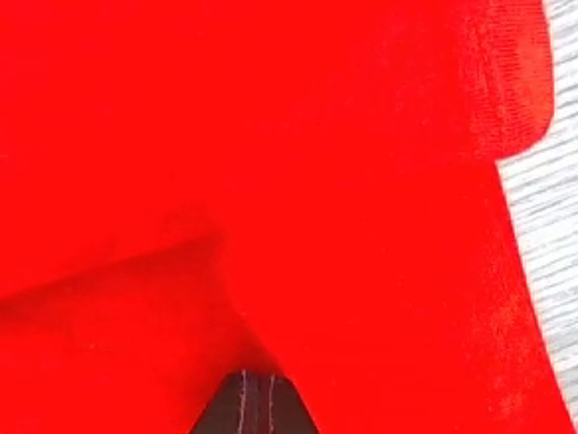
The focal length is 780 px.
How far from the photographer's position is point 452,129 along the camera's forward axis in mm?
141

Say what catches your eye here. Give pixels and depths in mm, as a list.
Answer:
- red cloth (34,92): 135 mm

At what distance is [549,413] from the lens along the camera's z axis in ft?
0.51

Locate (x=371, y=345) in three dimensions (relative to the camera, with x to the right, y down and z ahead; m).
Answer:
(0.016, 0.025, 0.147)

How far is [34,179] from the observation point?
13.8cm

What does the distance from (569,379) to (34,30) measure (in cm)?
12.1

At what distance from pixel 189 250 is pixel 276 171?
22 mm

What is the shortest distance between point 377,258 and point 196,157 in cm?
3.8

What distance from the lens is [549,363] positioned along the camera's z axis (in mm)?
152

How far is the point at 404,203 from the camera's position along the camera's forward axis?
14.3 centimetres

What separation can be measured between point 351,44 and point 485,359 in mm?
65

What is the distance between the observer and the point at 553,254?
150mm

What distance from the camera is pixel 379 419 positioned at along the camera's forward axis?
15.0 cm

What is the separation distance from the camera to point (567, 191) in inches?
5.82

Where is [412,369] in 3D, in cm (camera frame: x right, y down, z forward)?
(2.4, 3.0, 14.9)
